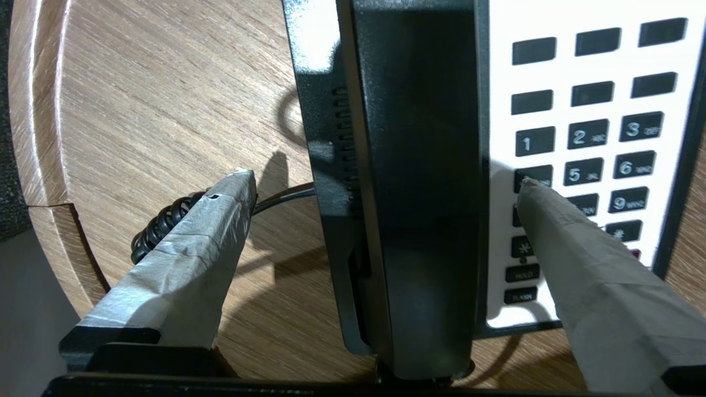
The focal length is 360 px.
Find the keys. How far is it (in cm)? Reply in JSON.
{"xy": [589, 137], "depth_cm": 14.5}
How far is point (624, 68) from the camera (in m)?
0.136
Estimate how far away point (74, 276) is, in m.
0.196
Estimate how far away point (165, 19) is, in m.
0.170
